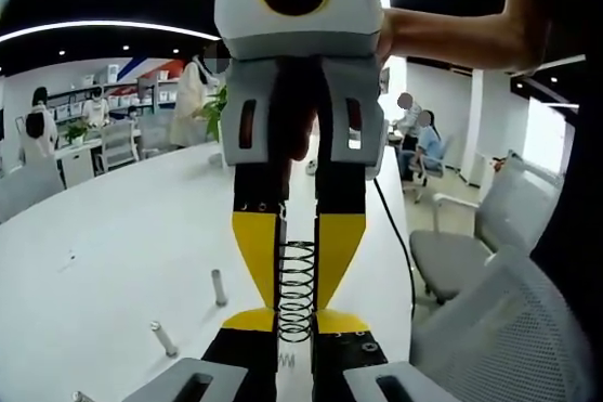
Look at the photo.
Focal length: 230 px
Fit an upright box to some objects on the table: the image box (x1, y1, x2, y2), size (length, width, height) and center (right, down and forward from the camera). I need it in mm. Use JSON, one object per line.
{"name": "silver metal bolt", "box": [211, 269, 227, 308], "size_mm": [15, 7, 54], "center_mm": [-105, 115, 264]}

